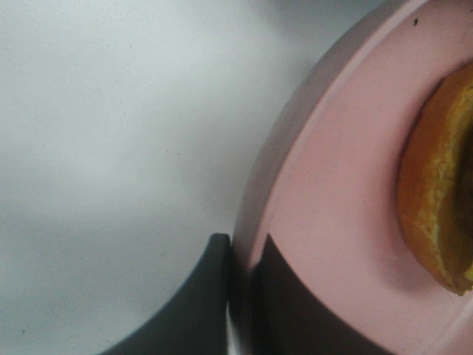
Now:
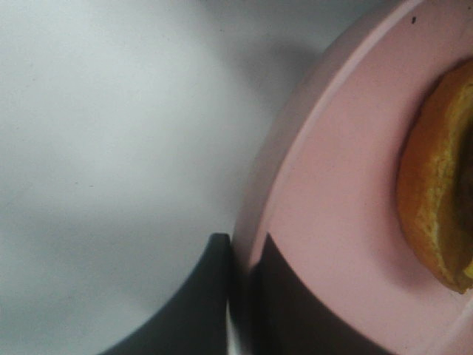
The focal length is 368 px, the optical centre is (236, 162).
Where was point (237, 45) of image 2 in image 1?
[304, 20]
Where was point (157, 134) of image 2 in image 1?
[237, 104]
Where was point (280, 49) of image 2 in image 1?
[340, 23]
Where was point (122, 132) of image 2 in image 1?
[210, 103]
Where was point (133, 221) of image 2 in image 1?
[217, 185]
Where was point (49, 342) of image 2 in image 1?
[150, 295]
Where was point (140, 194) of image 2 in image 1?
[224, 160]
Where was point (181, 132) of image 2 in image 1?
[257, 103]
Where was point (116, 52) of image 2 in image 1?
[207, 30]
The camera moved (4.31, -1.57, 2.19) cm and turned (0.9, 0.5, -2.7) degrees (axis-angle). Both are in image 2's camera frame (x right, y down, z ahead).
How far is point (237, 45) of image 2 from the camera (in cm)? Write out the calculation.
Match in image 1: (304, 20)
Lens distortion: small
With the camera's turn undone = (304, 20) rotated by (-0.9, -0.5, 2.7) degrees = (307, 30)
Shift in x = 307 - 237 = 70 px
Pixels from centre = 307 - 236 = 71 px
Depth = (focal length * move right - pixels from centre * move ahead) / shift = (368 * 4.31 - 71 * 2.19) / 70 = (1586.08 - 155.49) / 70 = 1430.59 / 70 = 20.4 cm
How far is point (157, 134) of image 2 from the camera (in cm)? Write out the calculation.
Match in image 1: (237, 104)
Lens distortion: small
With the camera's turn undone = (237, 104) rotated by (-0.9, -0.5, 2.7) degrees = (236, 110)
Shift in x = 236 - 157 = 79 px
Pixels from centre = 236 - 236 = 0 px
Depth = (focal length * move right - pixels from centre * move ahead) / shift = (368 * 4.31 - 0 * 2.19) / 79 = (1586.08 - 0) / 79 = 1586.08 / 79 = 20.1 cm
